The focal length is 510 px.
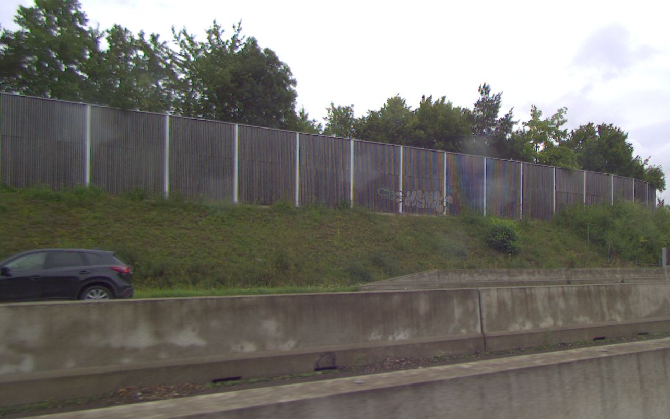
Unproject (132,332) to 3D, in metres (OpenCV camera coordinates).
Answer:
(-2.01, 1.20, 5.41)

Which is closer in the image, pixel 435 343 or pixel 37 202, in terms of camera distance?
pixel 435 343

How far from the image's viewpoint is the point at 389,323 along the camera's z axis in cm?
659

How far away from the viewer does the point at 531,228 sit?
39.9m

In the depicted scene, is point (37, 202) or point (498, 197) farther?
point (498, 197)

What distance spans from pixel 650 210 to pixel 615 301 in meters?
47.8

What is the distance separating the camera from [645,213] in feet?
147

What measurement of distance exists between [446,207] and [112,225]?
23.5 metres

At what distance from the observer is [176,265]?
49.3 ft

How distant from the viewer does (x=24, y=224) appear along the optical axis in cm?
2587

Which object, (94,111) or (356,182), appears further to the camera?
(356,182)

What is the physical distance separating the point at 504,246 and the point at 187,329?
32368 millimetres

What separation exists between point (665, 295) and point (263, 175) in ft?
91.1

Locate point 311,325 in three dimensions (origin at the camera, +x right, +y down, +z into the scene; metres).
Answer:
(-0.27, 1.33, 6.16)

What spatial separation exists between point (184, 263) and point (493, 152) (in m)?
34.7

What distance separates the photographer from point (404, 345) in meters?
6.53

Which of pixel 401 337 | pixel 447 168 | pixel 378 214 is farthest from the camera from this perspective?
pixel 447 168

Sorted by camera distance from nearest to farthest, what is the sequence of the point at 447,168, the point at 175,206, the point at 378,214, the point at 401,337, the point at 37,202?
the point at 401,337
the point at 37,202
the point at 175,206
the point at 378,214
the point at 447,168

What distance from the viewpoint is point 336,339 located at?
6.22m

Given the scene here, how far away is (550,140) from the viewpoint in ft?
160

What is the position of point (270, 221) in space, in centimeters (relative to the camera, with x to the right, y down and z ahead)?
(-373, 72, 3111)

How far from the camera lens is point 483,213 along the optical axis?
40060 mm

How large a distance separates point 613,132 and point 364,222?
3195 cm
